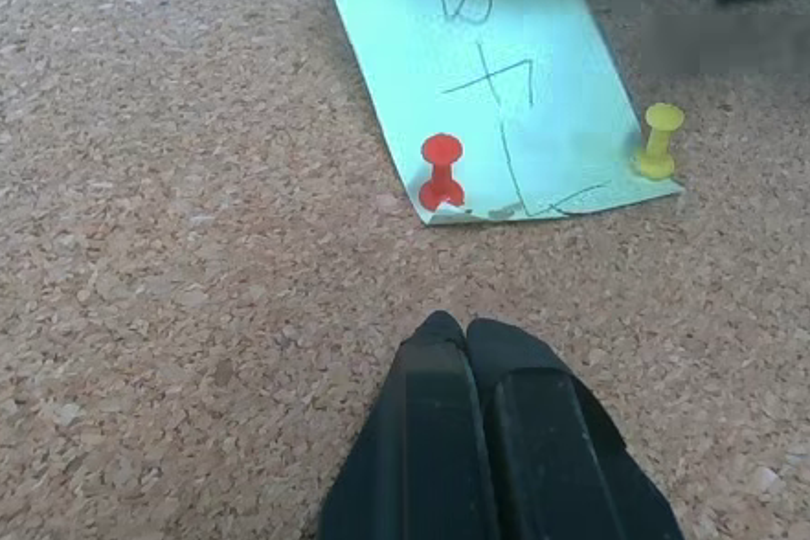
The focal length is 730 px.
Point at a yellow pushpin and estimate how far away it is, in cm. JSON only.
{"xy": [658, 142], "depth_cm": 13.4}
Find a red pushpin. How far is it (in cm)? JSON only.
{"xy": [441, 169], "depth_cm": 12.3}
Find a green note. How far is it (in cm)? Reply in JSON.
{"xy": [496, 67], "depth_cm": 15.0}
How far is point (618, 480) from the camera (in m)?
0.069
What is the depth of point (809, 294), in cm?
12.3
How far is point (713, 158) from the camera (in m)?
0.145
